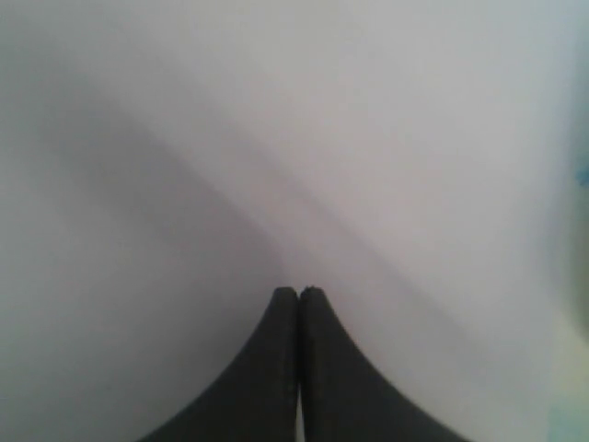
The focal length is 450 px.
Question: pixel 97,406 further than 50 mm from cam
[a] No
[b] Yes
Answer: b

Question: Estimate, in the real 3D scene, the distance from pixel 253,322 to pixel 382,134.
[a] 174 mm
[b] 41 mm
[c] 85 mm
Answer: c

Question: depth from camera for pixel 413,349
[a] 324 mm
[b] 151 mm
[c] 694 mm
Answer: b

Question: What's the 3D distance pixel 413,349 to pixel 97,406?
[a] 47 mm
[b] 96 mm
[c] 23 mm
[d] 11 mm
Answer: b

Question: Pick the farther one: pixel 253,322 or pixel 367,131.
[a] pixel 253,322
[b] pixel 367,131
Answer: b

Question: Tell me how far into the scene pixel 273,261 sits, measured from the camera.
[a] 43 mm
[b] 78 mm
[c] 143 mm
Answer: c

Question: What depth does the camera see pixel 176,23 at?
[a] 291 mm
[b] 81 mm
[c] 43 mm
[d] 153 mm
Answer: d

